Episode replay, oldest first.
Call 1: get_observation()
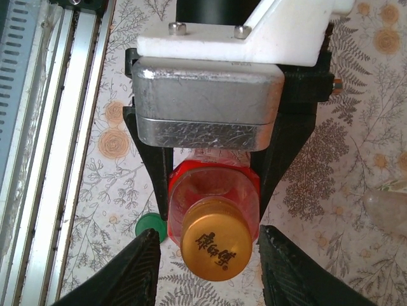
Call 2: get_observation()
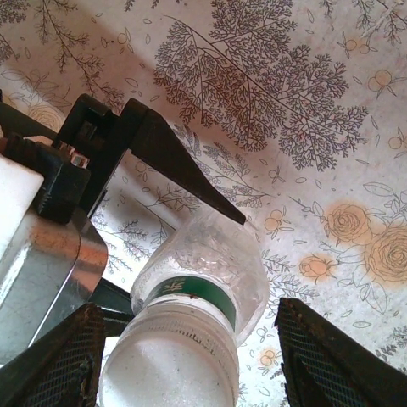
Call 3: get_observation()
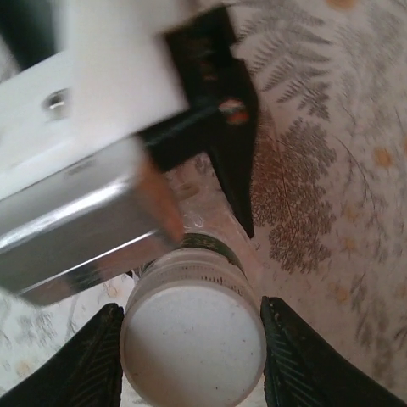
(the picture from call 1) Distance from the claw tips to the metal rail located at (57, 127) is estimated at 0.29m.
